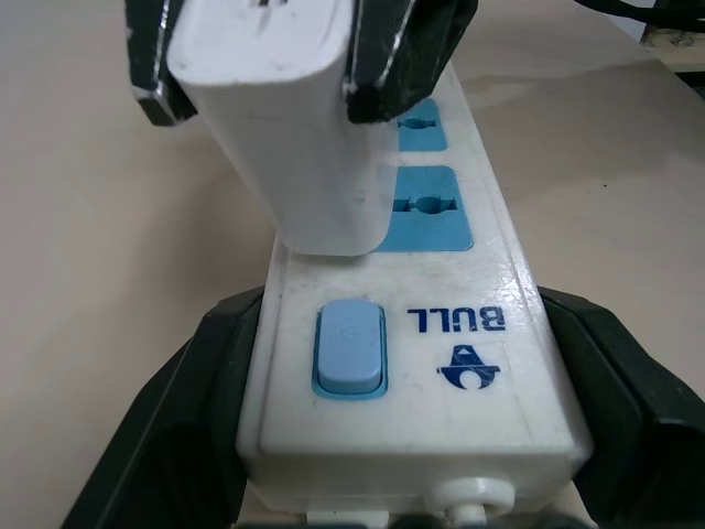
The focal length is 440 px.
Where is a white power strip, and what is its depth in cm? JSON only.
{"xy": [436, 445], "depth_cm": 6.6}
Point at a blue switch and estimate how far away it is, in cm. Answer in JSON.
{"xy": [348, 358], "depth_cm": 7.3}
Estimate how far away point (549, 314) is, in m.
0.08
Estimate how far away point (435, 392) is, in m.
0.07
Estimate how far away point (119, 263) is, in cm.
14.7
